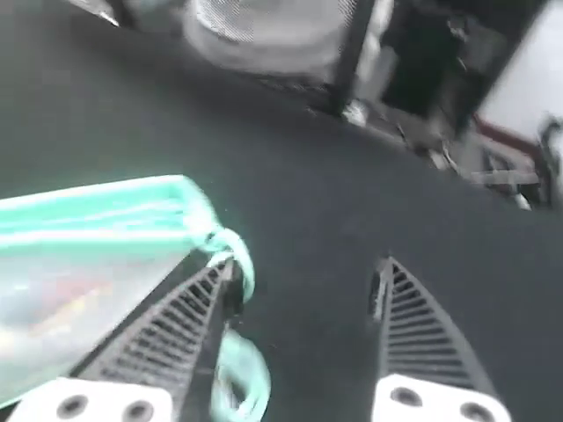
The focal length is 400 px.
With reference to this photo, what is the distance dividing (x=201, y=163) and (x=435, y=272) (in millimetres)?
244

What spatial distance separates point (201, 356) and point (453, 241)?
0.336 metres

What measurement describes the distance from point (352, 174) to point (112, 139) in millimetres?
249

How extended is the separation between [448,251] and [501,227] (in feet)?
0.228

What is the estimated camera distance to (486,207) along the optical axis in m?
0.404

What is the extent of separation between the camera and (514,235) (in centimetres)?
38.7

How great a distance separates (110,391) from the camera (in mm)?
74

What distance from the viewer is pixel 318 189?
1.303 feet

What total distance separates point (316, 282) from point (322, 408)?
0.095m

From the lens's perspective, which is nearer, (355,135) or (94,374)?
(94,374)

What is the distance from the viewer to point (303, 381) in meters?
0.288

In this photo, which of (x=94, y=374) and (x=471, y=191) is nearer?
(x=94, y=374)

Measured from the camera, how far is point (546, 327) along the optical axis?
13.09 inches

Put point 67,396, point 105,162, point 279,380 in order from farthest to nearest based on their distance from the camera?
point 105,162 → point 279,380 → point 67,396

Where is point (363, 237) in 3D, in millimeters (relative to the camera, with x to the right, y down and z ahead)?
(80, 30, 368)

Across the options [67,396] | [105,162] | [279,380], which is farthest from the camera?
[105,162]

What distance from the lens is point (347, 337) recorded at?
0.311 m

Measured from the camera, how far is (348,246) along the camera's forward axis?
0.361m

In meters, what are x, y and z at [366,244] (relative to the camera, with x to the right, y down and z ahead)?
(0.082, 0.036, 0.363)

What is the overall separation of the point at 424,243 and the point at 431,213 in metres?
0.040

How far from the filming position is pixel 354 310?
0.325 metres

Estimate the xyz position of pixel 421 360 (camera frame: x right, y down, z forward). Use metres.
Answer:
(0.032, 0.035, 0.089)

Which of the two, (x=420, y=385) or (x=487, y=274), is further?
(x=487, y=274)
